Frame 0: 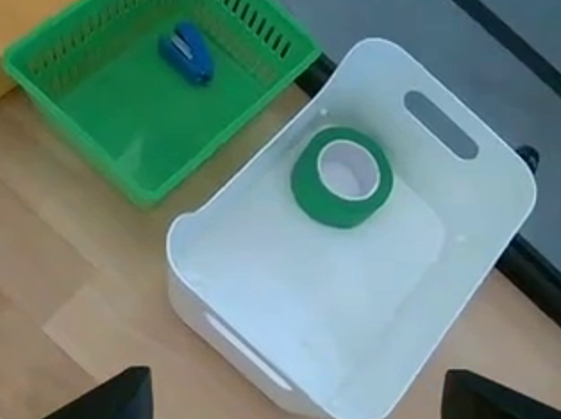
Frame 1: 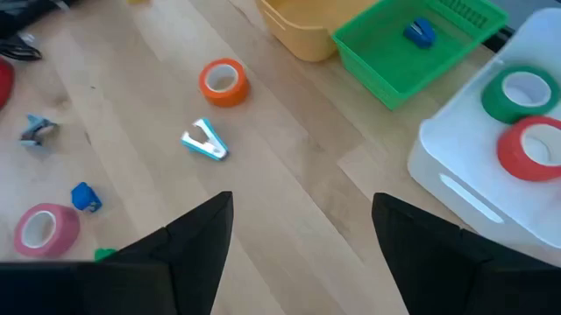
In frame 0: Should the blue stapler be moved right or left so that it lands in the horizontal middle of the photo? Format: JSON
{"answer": "right"}
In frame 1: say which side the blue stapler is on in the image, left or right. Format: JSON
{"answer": "right"}
